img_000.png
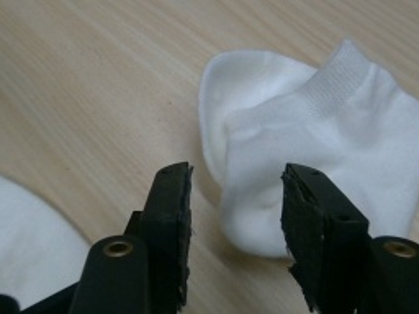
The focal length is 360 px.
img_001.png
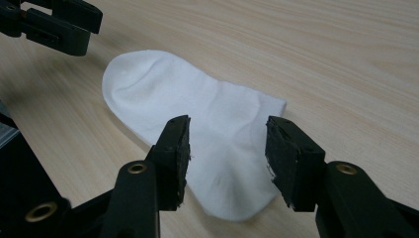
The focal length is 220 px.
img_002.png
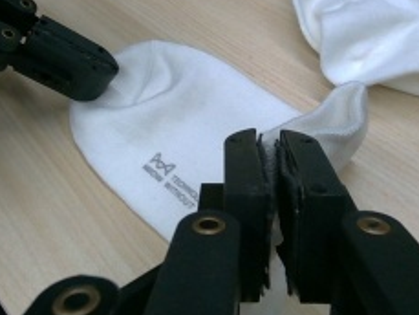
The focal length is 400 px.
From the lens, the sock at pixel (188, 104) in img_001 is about 0.18 m away.
